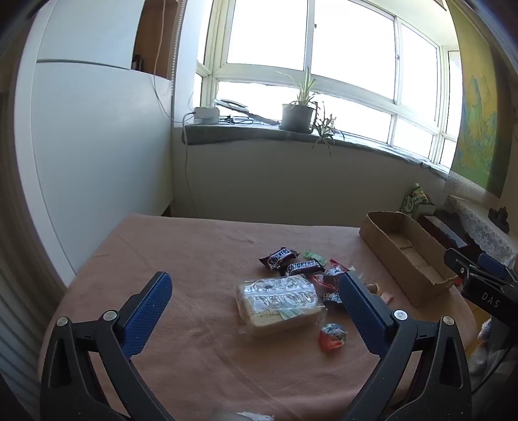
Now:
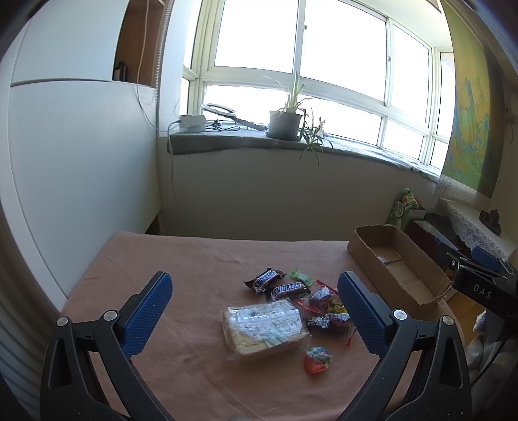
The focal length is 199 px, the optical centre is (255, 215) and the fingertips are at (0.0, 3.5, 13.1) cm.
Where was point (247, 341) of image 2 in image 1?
[262, 312]
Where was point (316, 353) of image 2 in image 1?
[331, 329]
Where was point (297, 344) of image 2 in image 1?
[312, 319]
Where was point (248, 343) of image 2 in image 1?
[262, 313]
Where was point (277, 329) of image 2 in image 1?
[293, 302]
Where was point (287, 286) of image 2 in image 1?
[301, 264]
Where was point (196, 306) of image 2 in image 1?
[207, 281]
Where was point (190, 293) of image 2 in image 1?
[201, 269]
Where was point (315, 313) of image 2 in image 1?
[330, 290]
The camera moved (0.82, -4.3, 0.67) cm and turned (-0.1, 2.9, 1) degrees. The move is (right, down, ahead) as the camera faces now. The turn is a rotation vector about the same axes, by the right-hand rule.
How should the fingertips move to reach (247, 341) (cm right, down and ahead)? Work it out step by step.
In image 1: (262, 312)
Lens distortion: too large to triangulate
Depth ≈ 22.1 cm
Right of the camera ≈ -1.0 cm
Down from the camera ≈ 16.4 cm
From the fingertips = (right, down, depth) - fingertips = (-1.0, 16.4, 22.1) - (0.0, 3.5, 13.1) = (-1.0, 12.9, 9.0) cm
Between the fingers? no
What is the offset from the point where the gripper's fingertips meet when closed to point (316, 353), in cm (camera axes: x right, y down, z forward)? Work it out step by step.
In image 1: (331, 329)
Lens distortion: too large to triangulate
Depth ≈ 22.2 cm
Right of the camera ≈ 8.6 cm
Down from the camera ≈ 19.5 cm
From the fingertips = (right, down, depth) - fingertips = (8.6, 19.5, 22.2) - (0.0, 3.5, 13.1) = (8.6, 16.0, 9.1) cm
Between the fingers? no
